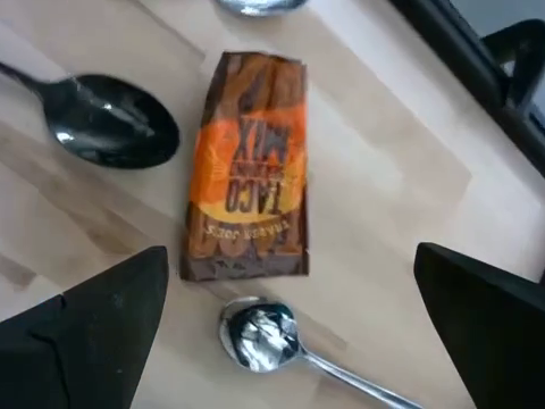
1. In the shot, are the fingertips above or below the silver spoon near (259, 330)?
above
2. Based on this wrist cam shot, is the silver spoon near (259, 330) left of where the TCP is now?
yes
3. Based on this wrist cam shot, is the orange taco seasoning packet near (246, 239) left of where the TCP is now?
yes
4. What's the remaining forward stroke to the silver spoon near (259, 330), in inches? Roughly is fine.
roughly 3 in
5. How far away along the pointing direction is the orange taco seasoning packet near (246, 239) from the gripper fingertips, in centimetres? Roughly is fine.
roughly 10 cm
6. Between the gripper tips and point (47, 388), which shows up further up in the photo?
the gripper tips
